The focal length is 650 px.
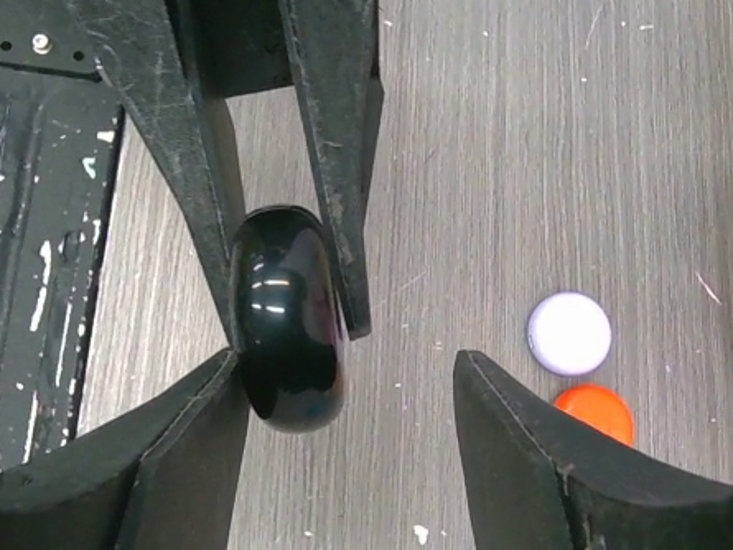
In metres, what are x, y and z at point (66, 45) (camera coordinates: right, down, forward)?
(-0.174, -0.133, 0.374)

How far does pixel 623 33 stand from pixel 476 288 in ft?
0.698

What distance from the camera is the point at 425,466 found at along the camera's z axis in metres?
0.364

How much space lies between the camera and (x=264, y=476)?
13.74 inches

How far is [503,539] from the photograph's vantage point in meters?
0.099

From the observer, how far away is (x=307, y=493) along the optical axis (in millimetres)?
351

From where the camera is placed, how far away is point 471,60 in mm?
422

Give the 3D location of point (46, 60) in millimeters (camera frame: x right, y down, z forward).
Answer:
(-184, -124, 370)

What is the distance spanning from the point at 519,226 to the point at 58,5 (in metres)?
0.305

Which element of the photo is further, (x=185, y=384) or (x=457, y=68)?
(x=457, y=68)

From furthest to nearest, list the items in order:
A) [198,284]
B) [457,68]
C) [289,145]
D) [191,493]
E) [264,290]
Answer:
[457,68] → [289,145] → [198,284] → [264,290] → [191,493]

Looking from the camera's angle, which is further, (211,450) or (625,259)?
(625,259)

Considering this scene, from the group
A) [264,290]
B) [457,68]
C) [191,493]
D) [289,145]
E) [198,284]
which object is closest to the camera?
[191,493]

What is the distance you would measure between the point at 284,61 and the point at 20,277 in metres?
0.244

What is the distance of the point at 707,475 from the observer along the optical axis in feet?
1.278

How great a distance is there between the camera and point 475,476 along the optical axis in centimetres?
12.2

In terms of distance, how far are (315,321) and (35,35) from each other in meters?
0.338

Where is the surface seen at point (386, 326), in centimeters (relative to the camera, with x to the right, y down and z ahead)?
(1.1, 3.0, 37.7)

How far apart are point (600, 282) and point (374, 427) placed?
0.550 feet

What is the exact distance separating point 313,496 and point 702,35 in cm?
40.5

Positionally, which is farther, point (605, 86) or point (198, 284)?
point (605, 86)

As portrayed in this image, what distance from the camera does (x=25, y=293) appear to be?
1.140ft

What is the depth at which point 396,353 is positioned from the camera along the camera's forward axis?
37.5 cm
